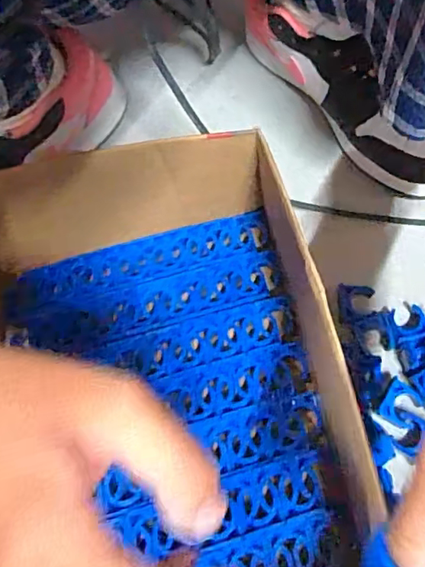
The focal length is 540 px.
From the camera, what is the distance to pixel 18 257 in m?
0.420

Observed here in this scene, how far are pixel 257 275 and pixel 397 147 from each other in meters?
0.150

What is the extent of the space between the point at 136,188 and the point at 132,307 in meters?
0.090

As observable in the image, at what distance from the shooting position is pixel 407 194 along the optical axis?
41.9 cm

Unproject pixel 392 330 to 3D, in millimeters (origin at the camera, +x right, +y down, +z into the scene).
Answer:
(133, 33, 388)

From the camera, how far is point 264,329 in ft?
1.292

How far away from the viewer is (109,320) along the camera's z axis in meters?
0.414

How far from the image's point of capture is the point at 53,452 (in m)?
0.180

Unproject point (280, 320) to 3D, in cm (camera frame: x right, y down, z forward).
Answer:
(5.1, 2.4, 39.3)

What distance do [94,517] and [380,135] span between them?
1.098ft

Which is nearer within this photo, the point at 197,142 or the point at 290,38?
the point at 197,142

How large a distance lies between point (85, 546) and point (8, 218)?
0.849 feet

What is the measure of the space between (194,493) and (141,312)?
0.233 metres

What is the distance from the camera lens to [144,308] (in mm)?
413

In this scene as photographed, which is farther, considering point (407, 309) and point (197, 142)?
point (407, 309)

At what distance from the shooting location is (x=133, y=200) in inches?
15.38

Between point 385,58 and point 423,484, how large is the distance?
23.2cm

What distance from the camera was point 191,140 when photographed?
13.28 inches

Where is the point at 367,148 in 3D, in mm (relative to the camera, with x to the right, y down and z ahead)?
(126, -110, 415)

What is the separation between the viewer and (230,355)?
1.288ft
